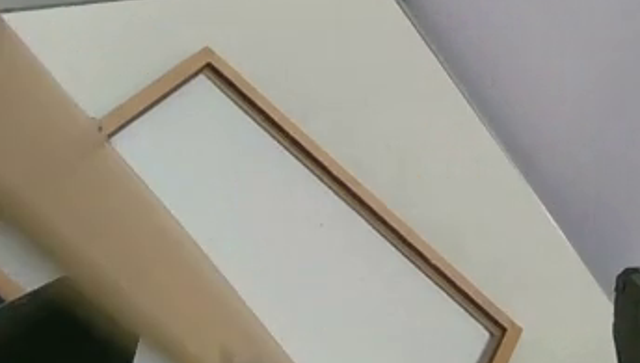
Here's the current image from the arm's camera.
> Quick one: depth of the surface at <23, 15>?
77.3 centimeters
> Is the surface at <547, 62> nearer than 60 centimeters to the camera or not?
no
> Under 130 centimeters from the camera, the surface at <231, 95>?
yes
